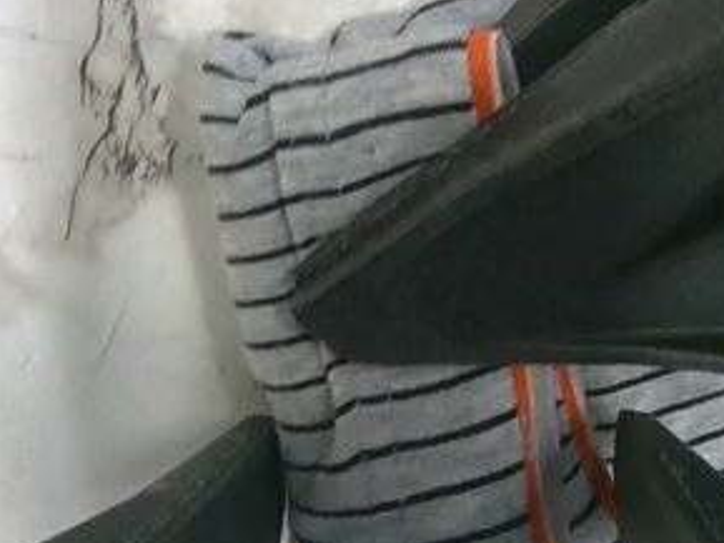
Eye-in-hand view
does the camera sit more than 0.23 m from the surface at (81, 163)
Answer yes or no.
no
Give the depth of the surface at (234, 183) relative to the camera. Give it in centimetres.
12.3 cm
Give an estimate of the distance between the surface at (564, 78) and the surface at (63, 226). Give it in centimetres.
7.3 cm
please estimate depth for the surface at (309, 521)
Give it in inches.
5.4 in
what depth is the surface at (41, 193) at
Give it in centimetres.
13.8 cm
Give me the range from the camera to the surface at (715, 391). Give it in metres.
0.143 m
